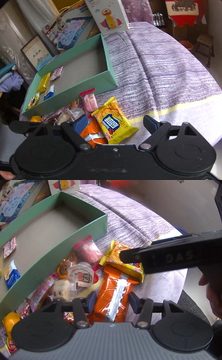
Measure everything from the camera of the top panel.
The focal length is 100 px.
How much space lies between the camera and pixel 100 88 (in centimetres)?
24.1

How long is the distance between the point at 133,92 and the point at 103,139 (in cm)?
11.8

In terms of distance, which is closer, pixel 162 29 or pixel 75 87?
pixel 75 87

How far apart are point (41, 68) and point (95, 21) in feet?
1.51

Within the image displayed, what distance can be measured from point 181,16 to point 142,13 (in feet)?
1.31

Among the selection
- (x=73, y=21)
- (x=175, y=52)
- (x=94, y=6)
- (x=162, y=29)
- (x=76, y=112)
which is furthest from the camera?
(x=162, y=29)

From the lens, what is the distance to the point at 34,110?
0.860ft

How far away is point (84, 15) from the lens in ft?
1.35

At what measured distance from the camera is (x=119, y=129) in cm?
16.8

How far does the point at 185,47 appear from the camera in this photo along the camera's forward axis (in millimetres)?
784

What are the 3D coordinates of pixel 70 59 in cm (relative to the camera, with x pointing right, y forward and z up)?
(-19.4, 40.6, 13.7)

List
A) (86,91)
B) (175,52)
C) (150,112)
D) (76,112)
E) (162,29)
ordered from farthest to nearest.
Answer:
(162,29), (175,52), (86,91), (76,112), (150,112)

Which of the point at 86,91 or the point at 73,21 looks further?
the point at 73,21

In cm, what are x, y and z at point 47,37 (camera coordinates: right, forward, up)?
(-42.0, 47.2, 33.1)

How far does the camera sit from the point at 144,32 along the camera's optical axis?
381 millimetres

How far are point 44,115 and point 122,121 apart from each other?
0.29 metres

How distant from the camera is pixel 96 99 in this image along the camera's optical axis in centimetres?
25.0

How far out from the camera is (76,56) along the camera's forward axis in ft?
1.31

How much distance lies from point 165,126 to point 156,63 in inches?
8.05

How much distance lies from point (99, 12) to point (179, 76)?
16.46 inches

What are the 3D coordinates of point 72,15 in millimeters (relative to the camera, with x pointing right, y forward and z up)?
(-222, 398, 397)

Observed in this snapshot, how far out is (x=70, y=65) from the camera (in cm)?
39.8

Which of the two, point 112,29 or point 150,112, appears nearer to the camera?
point 150,112
